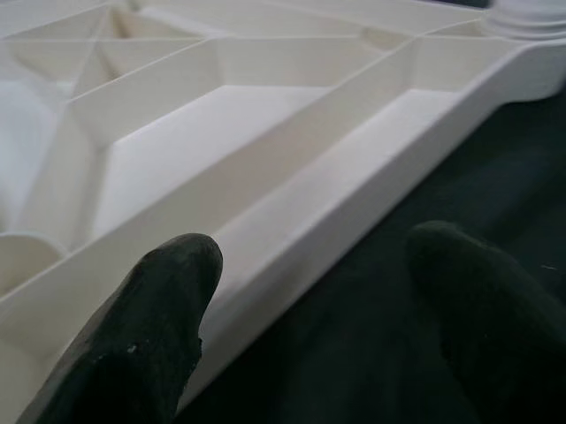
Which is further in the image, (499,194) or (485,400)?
(499,194)

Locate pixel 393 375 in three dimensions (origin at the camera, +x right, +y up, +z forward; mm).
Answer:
(33, -51, 109)

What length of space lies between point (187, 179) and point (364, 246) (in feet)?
0.24

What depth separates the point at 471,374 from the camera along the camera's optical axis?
72 mm

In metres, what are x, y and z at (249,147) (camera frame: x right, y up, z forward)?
(-0.014, 0.024, 0.146)

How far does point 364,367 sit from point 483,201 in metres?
0.09

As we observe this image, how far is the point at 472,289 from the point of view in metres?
0.07

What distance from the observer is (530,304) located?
0.06 m

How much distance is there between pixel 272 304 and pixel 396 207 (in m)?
0.07

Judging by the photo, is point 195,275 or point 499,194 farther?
point 499,194

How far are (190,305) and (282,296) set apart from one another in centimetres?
4.8

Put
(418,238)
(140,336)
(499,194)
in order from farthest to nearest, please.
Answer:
(499,194) → (418,238) → (140,336)

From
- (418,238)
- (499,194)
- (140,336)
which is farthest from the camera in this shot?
(499,194)

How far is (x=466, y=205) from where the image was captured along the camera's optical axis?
6.07 inches

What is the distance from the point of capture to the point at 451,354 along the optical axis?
8.0 centimetres

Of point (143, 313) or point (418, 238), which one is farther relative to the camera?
point (418, 238)

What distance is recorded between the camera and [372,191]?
0.13 m

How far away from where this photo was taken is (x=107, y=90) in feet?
0.66

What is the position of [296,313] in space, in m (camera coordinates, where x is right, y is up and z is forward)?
(0.005, -0.038, 0.131)

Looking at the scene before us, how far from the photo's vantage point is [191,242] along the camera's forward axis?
3.36 inches

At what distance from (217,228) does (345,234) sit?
55mm

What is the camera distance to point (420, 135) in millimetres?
140
